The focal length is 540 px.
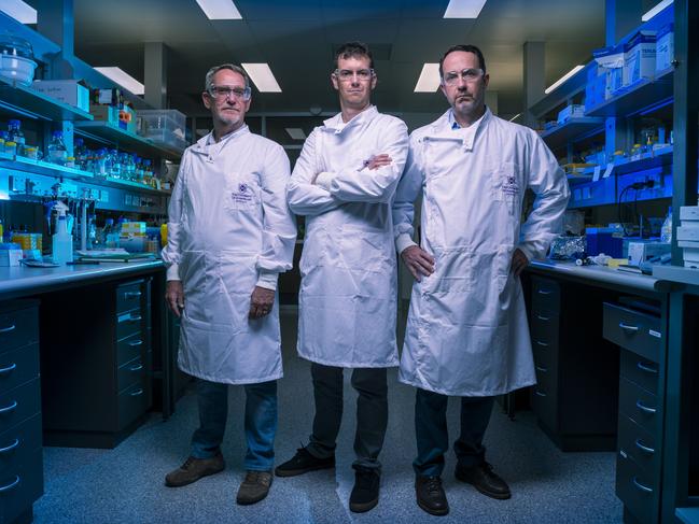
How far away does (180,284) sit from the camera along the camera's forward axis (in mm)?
1984

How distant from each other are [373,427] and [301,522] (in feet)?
1.23

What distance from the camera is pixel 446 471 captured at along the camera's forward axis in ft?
6.85

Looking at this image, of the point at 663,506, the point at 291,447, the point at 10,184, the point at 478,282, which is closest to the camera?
the point at 663,506

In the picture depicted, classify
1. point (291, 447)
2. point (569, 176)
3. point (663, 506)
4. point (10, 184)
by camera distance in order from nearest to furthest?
point (663, 506)
point (291, 447)
point (10, 184)
point (569, 176)

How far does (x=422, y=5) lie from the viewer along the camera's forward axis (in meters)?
4.36

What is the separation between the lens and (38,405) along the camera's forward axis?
1660 millimetres

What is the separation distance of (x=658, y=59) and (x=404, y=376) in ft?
6.58

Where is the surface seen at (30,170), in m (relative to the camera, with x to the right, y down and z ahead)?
(-1.79, -0.51, 3.01)

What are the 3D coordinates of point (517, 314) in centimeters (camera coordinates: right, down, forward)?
(58, 18, 186)

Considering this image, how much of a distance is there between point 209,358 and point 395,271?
72cm

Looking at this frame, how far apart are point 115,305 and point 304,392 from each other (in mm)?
1317

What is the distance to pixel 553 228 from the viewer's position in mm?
1876

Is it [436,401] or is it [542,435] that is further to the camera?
[542,435]

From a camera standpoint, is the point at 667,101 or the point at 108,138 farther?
the point at 108,138

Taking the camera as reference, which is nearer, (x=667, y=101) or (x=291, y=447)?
(x=291, y=447)

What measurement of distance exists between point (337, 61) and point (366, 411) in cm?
122

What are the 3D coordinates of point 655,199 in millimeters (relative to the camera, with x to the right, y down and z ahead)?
(1860, -380, 3258)

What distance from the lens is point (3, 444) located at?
58.4 inches

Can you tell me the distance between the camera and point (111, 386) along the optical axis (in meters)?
2.27

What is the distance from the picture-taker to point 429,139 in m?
1.87

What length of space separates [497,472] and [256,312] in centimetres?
115

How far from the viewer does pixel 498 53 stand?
5470 mm
